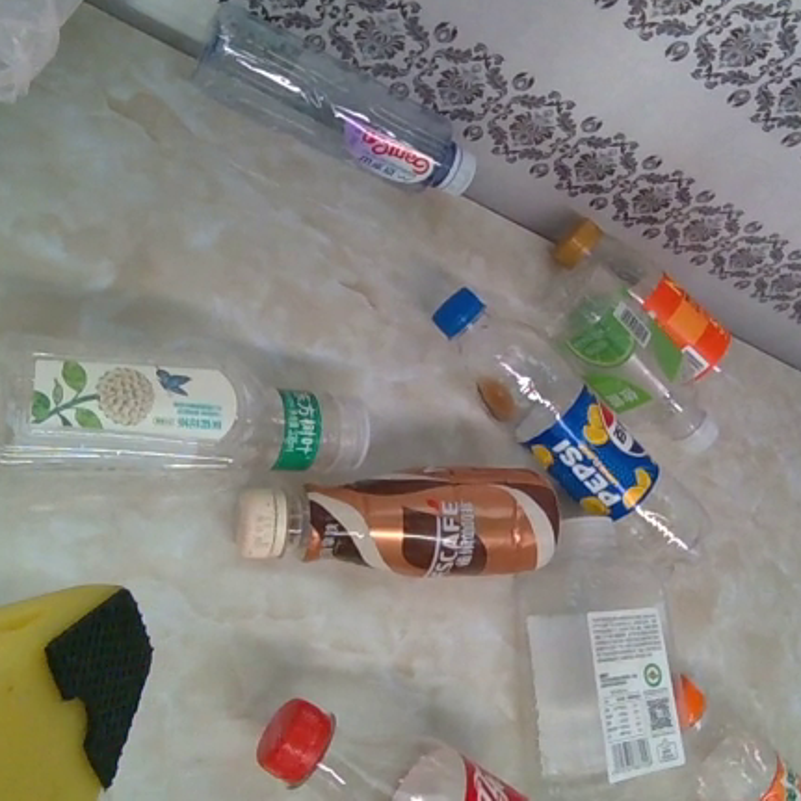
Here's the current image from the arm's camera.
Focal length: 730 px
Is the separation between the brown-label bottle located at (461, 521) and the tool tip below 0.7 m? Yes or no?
yes

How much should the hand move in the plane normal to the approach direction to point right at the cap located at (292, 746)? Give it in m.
The sideways and vertical offset from the gripper's axis to the cap located at (292, 746) is 0.085 m to the left and 0.200 m down.

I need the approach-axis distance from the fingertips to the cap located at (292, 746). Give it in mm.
128 mm more.

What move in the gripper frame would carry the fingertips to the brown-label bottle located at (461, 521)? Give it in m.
It's 0.020 m to the left, 0.163 m down and 0.227 m forward in the gripper's frame.

